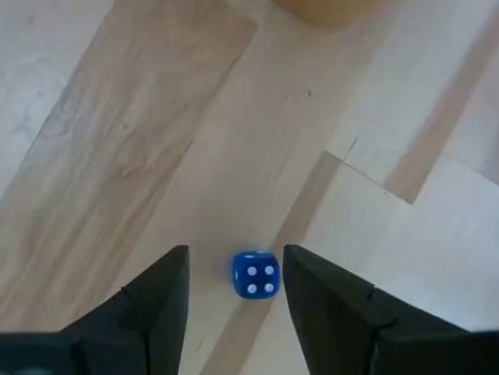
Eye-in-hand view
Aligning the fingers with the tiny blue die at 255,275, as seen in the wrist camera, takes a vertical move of 1.1cm down.
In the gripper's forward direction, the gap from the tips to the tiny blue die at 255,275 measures 0.6cm.
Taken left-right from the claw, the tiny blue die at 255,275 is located 0.6cm to the right.
